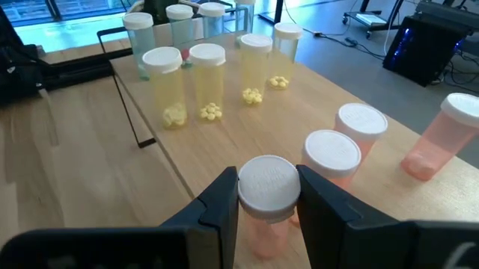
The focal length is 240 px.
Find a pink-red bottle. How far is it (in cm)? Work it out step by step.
Location: (361, 122)
Edge pixels: (341, 107), (375, 141)
Size in the image = sqrt((375 - 341)^2 + (141 - 107)^2) = 48 px
Real size: about 2.6 cm
Distance = focal length * real size / size in the image = 240 * 2.6 / 48 = 13.0 cm
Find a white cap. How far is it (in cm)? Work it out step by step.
Location: (268, 185)
Edge pixels: (269, 155), (269, 222)
Size in the image = 222 - 155 = 67 px
Real size: about 2.6 cm
Distance = focal length * real size / size in the image = 240 * 2.6 / 67 = 9.3 cm
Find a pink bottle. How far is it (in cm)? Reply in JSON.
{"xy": [451, 131], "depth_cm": 15.1}
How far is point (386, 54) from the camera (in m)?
2.371
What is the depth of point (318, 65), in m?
2.377
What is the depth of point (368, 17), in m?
2.972
